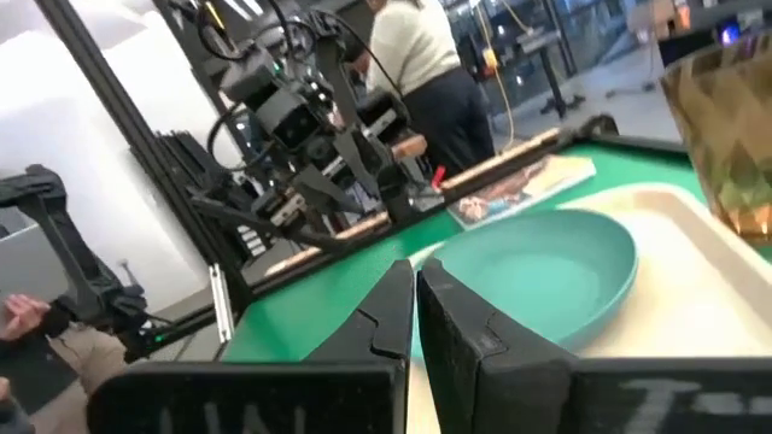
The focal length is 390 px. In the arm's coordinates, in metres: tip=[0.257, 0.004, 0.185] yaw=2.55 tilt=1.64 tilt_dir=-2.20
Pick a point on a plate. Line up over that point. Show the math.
Plate: pixel (548, 263)
Going straight down, the gripper lands: below the image
Error right in the image ≈ 0.098 m
Error up in the image ≈ 0.292 m
Image right, in the arm's axes = (cos(yaw), sin(yaw)) = (cos(2.55), sin(2.55)) = (-0.830, 0.558)
Image up, in the arm's axes = (-sin(yaw), cos(yaw)) = (-0.558, -0.830)
Move = error right × image right + error up × image up = 0.098 × (-0.830, 0.558) + 0.292 × (-0.558, -0.830) = (-0.244, -0.188) m
Target = tip + move = (0.257, 0.004) + (-0.244, -0.188) = (0.013, -0.184) m
Distance to move = √((-0.244)² + (-0.188)²) = 0.308 m
Lined up to begin with (within 0.02 m)? 0.308 ≥ 0.02, so no
